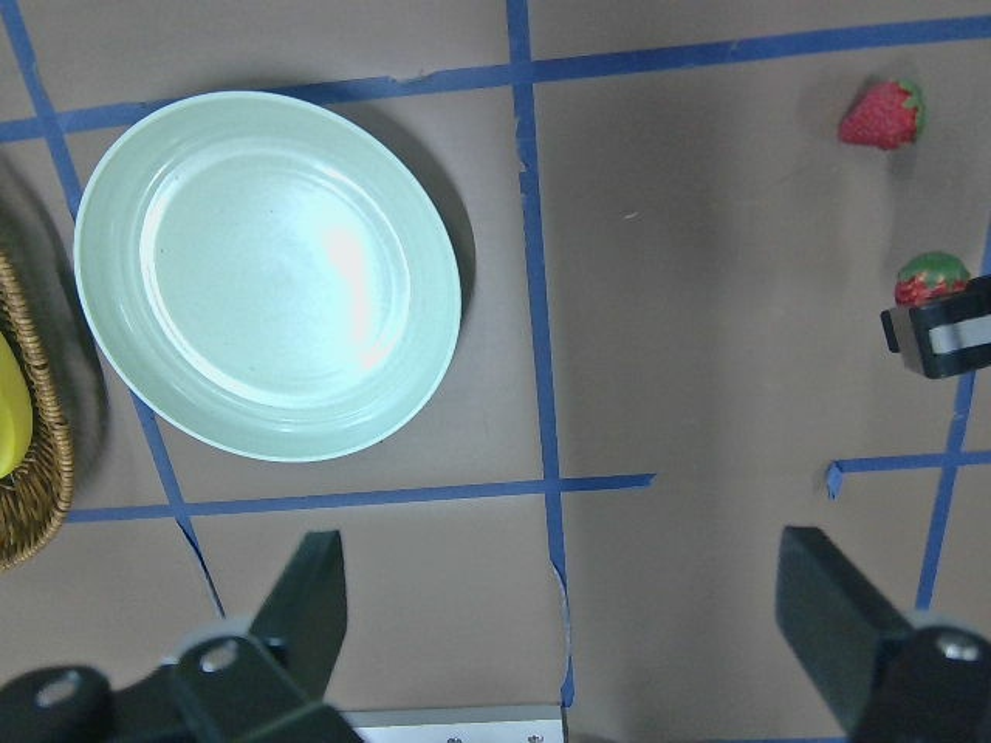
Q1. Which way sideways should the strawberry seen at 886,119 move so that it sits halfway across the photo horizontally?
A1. left

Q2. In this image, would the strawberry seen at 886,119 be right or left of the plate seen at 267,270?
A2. right

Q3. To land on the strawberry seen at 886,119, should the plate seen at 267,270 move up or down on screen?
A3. up

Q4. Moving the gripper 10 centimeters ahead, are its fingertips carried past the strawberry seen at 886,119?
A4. No.

